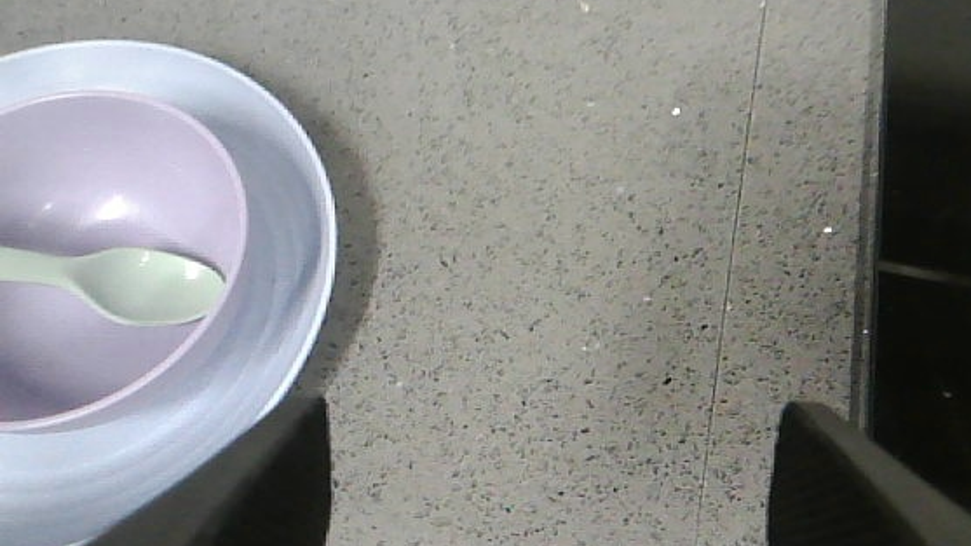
Which half of the frame is the worse place to drop a tool that must not touch the bowl located at [110, 170], right or left?
left

Would you need to add to the bowl located at [110, 170]'s x-coordinate to reach the centre's x?
yes

